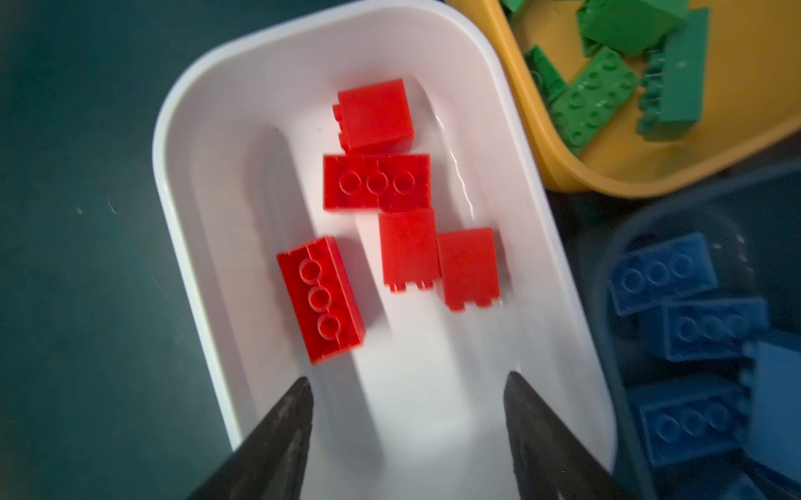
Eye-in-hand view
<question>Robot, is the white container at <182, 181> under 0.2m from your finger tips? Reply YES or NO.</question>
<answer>YES.</answer>
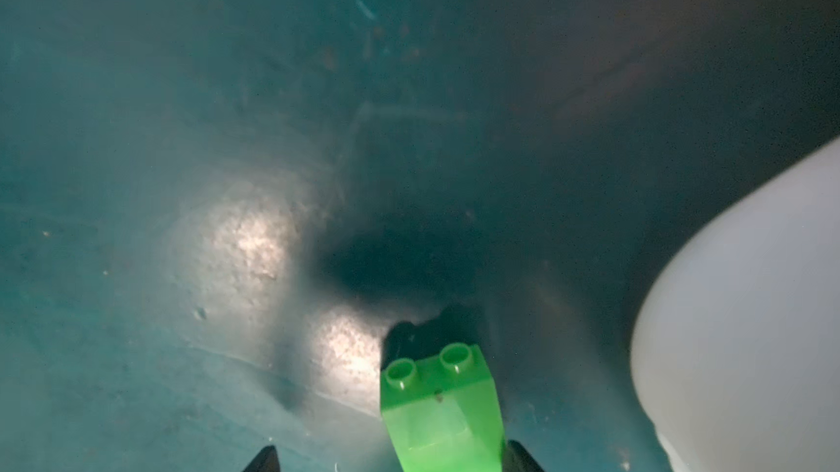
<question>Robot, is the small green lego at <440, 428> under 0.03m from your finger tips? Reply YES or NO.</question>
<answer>YES.</answer>
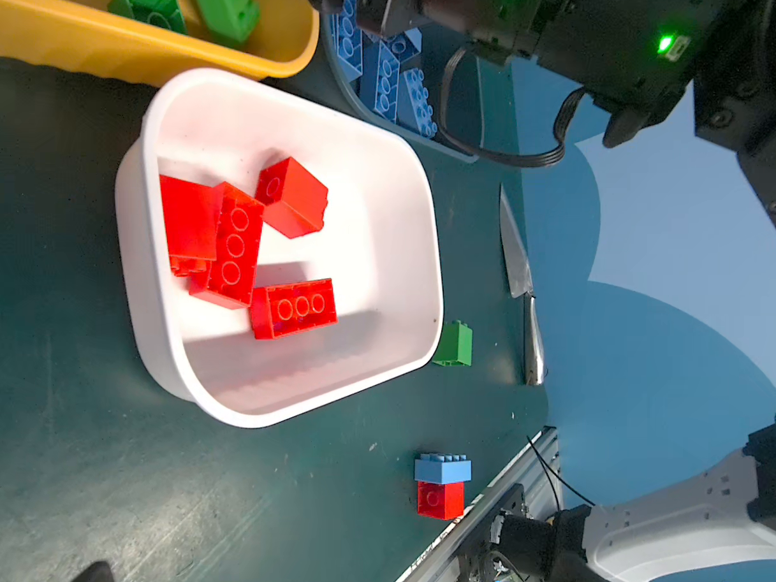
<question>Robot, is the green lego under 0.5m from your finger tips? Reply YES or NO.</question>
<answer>YES.</answer>
